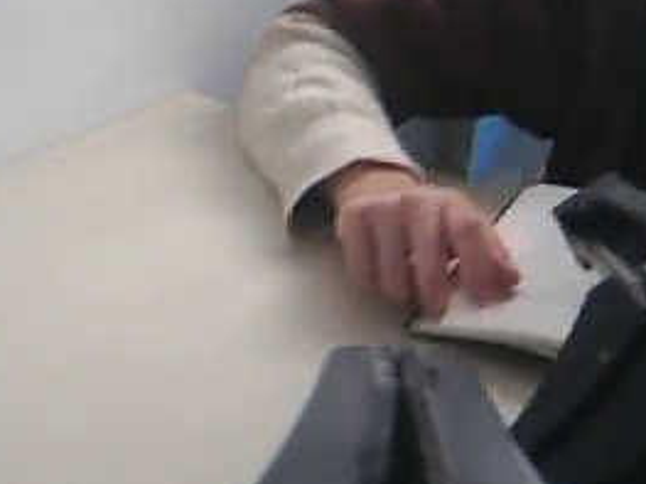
how far apart pixel (x=170, y=136) and the dark red sweater seen at (x=524, y=45)
Use centimetres. Answer in JSON. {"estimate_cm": 31.1}
Distance from pixel (x=25, y=114) to the white paper seen at (x=536, y=288) (centimetres)? Answer in JSON. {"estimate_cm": 41.7}
Tell me the distance between pixel (x=399, y=399) and pixel (x=517, y=67). Use centimetres. Answer in JSON. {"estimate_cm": 81.8}
Measured from the camera, is the dark red sweater seen at (x=524, y=45) farther than the white paper seen at (x=536, y=288)? Answer in JSON. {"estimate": true}
how far away is pixel (x=170, y=136) from the camera in this shot
Use centimetres. Answer in JSON. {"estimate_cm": 101.4}
Determine the additional camera distance of pixel (x=25, y=114) over pixel (x=431, y=448). Use centimetres. Answer in JSON. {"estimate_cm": 83.2}
Which is nearest the camera out of pixel (x=74, y=99) and pixel (x=399, y=399)? Answer in JSON. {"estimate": "pixel (x=399, y=399)"}
How far does the camera sit from pixel (x=379, y=242) (centimetres)? Answer in JSON. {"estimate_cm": 75.7}
